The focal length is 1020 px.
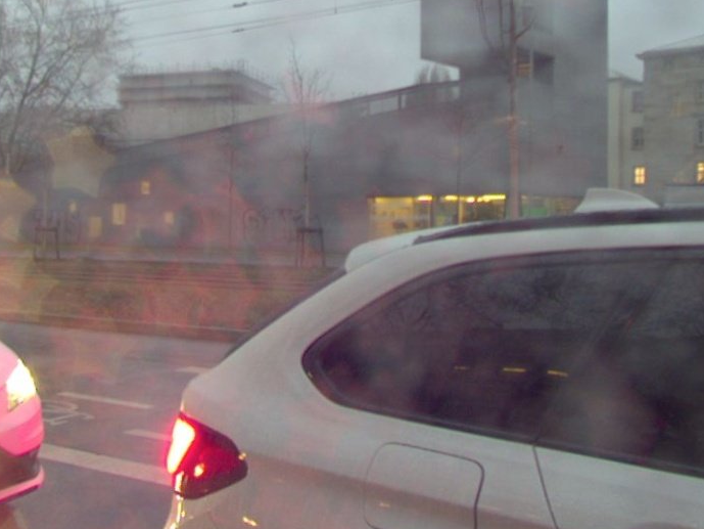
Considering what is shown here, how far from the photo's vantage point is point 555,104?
45984 millimetres

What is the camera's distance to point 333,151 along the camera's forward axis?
159 ft

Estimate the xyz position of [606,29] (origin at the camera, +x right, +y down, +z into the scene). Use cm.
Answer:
(1211, -1105, 5046)

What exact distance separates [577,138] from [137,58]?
40605 millimetres

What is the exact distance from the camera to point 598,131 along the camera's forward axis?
49899mm

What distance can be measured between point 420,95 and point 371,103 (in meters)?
2.74

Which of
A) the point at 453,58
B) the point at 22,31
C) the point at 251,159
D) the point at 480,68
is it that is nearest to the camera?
the point at 453,58

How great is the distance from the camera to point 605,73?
50.4m

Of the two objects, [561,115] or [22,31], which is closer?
[561,115]

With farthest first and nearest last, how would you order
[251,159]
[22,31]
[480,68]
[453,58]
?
[22,31] → [251,159] → [480,68] → [453,58]

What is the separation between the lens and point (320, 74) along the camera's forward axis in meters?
26.0

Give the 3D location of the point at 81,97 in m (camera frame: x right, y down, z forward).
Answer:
(-20.56, -12.30, 75.06)

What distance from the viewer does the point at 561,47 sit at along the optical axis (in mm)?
46521

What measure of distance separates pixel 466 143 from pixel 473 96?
6.35ft

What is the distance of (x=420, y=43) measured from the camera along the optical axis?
4551 cm

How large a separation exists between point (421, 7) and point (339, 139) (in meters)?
7.07

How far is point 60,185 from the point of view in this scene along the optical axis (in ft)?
199

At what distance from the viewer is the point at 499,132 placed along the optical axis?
4376 cm

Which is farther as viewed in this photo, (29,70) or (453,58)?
(29,70)

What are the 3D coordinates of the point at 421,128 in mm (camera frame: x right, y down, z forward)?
(3024, -5887, 45706)

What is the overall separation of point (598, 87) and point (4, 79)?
138 ft

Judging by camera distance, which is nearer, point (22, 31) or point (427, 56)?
point (427, 56)

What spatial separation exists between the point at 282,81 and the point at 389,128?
2088 centimetres
